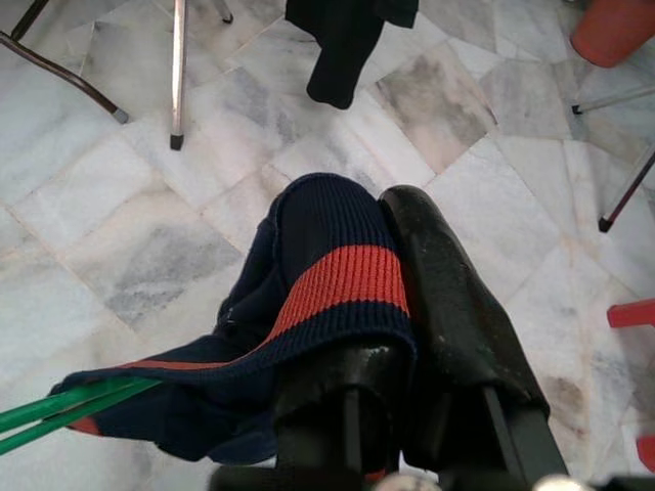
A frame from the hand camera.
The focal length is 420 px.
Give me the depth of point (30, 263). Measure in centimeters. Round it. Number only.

74

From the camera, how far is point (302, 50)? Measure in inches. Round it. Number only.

43

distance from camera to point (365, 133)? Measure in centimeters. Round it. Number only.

102

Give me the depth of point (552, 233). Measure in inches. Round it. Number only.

40

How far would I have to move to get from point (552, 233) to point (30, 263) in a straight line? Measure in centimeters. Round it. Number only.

112

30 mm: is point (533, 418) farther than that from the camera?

yes

